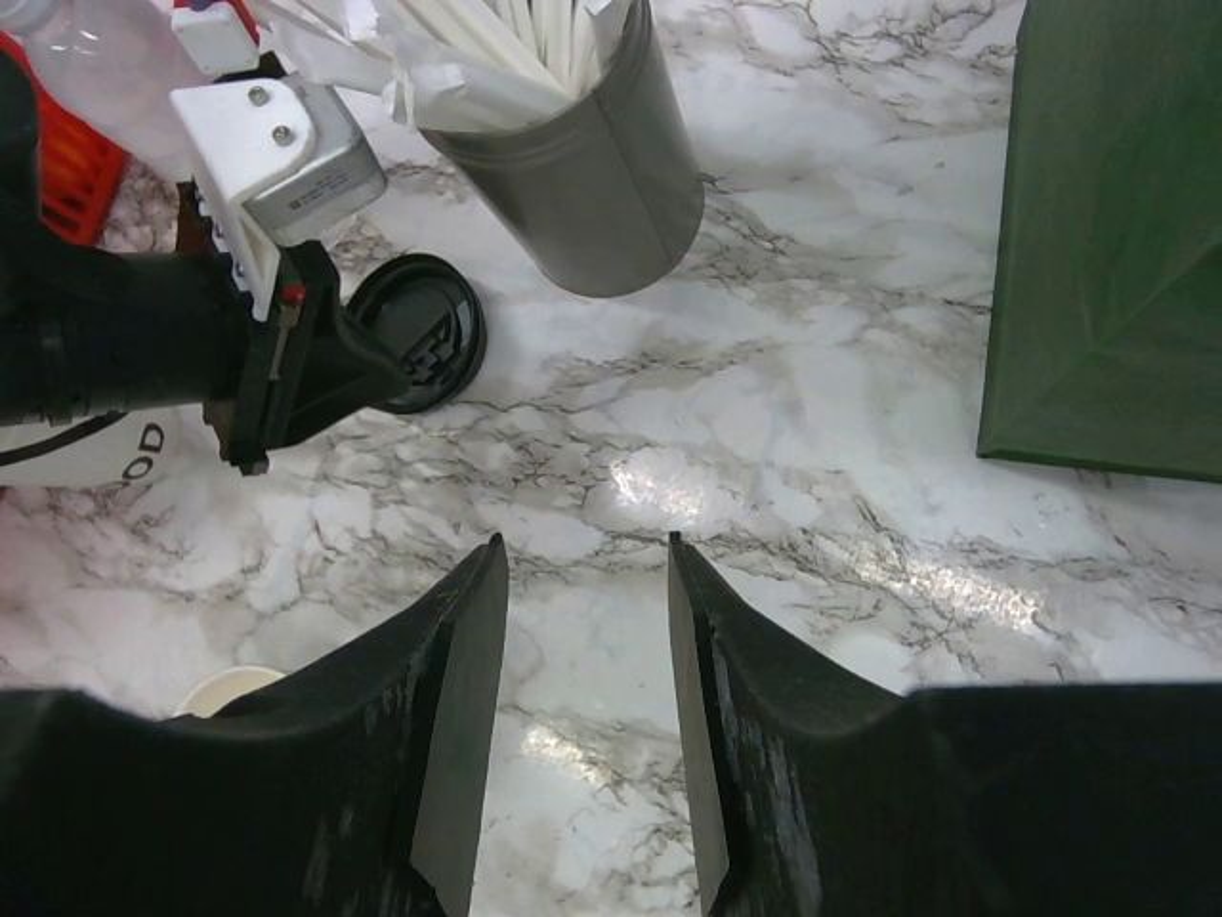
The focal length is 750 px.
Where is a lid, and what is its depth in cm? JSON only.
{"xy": [417, 304], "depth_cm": 43.7}
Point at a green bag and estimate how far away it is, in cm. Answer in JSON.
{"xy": [1104, 339], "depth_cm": 19.2}
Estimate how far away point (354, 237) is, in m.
0.472
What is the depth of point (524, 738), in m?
0.393
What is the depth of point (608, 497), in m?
0.402
